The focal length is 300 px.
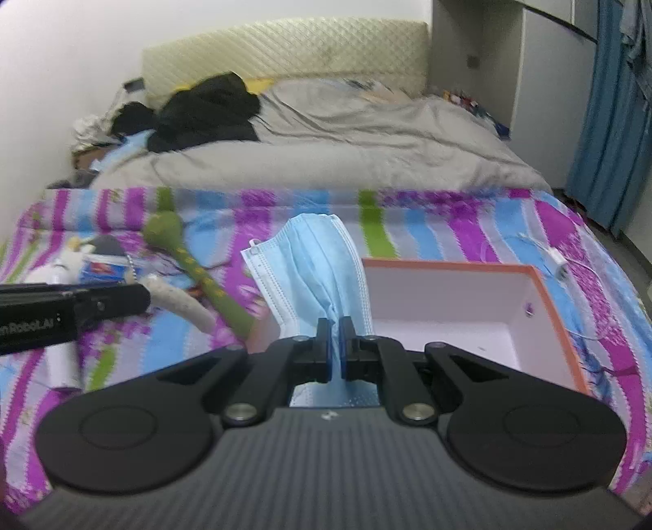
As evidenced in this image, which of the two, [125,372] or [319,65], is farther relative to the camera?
[319,65]

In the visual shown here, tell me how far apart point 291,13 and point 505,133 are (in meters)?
1.52

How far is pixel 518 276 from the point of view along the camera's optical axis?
0.36 meters

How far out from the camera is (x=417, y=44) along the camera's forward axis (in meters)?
1.54

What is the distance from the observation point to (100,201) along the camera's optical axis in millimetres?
635

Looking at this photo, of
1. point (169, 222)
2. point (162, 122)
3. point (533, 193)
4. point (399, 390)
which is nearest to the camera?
point (399, 390)

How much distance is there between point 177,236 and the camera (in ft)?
1.88

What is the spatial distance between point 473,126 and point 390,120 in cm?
34.4

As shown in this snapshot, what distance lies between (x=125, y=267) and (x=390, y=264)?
1.381ft

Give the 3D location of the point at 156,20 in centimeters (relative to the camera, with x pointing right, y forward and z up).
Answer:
(-113.8, 128.8, 152.0)

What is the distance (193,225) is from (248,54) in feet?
4.81

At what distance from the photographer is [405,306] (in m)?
0.41

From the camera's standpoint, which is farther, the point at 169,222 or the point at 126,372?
the point at 169,222

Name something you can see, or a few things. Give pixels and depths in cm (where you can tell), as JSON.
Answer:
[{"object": "orange-rimmed box", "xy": [546, 294], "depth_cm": 30.2}, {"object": "blue face mask", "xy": [316, 265]}]

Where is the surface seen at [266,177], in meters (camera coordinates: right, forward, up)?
(-0.144, 0.658, 0.170)

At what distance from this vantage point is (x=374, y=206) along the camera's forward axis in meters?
0.63

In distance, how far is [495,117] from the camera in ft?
5.37

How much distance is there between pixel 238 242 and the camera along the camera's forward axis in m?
0.58
